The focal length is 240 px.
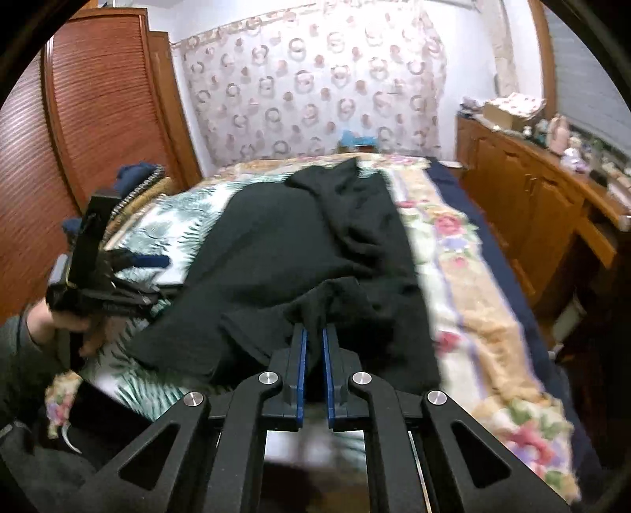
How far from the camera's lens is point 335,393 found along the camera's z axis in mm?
75

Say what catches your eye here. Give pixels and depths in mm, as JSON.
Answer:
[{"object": "black garment", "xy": [315, 245], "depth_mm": 223}]

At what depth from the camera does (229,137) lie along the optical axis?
1977mm

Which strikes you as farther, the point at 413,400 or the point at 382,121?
the point at 382,121

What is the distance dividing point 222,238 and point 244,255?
0.053 metres

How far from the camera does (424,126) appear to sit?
1646 millimetres

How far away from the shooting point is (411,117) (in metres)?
1.626

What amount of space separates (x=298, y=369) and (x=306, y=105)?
7.140ft

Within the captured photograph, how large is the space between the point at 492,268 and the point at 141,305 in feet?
2.437

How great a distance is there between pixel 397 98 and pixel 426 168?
38.08 inches

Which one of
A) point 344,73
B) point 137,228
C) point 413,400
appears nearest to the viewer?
point 413,400

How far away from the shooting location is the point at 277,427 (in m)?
0.068

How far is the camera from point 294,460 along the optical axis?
121 mm

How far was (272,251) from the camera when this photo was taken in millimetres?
224

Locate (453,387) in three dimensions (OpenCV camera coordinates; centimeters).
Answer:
(25.7, 21.4, 36.3)

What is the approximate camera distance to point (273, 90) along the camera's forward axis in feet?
5.444

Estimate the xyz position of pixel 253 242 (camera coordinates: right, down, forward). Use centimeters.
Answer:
(-6.0, -2.8, 23.9)
